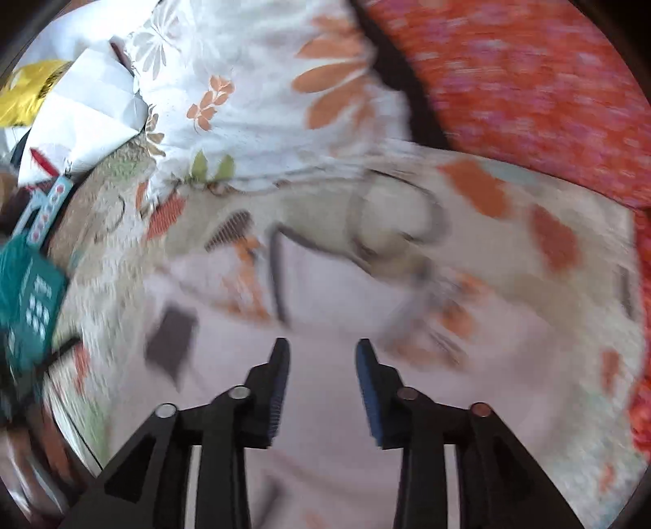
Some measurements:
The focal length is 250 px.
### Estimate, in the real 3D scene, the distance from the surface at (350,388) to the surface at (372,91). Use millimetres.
296

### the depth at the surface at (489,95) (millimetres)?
197

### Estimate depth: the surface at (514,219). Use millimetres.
203

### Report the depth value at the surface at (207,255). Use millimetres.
274

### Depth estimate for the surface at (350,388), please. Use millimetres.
176

